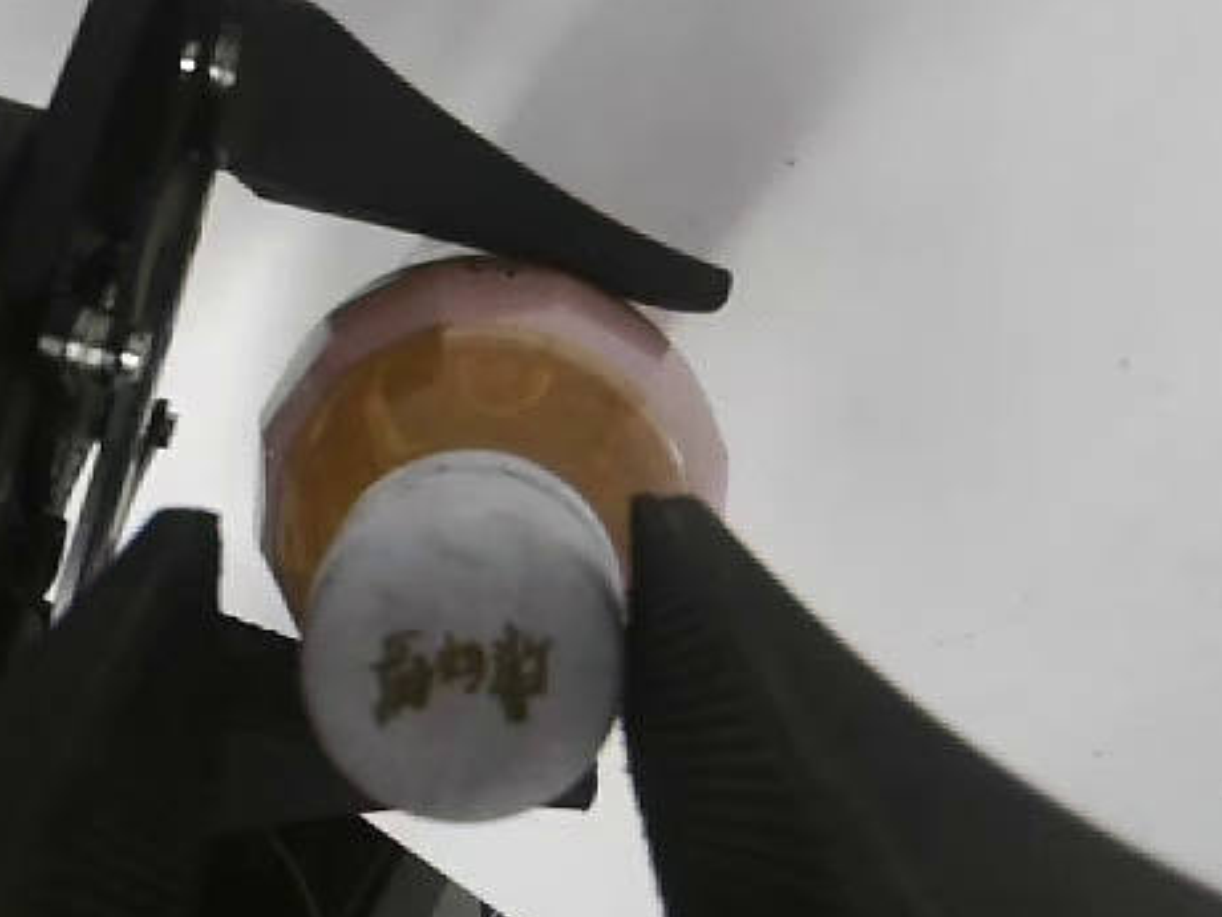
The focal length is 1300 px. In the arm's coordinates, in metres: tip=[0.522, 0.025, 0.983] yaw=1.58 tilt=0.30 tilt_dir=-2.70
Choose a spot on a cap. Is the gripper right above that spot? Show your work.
Cap: pixel (460, 663)
Where the gripper would land: (426, 599)
Error right in the image: about 0.004 m
Error up in the image: about -0.003 m
Image right, in the arm's axes = (cos(yaw), sin(yaw)) = (cos(1.58), sin(1.58)) = (-0.009, 1.000)
Image up, in the arm's axes = (-sin(yaw), cos(yaw)) = (-1.000, -0.009)
Move = error right * image right + error up * image up = 0.004 * (-0.009, 1.000) + (-0.003) * (-1.000, -0.009) = (0.003, 0.004) m
Target = tip + move = (0.522, 0.025) + (0.003, 0.004) = (0.525, 0.029) m
Length of the move = sqrt(0.003^2 + 0.004^2) = 0.005 m
Lined up (within 0.02 m)? 0.005 < 0.02, so yes
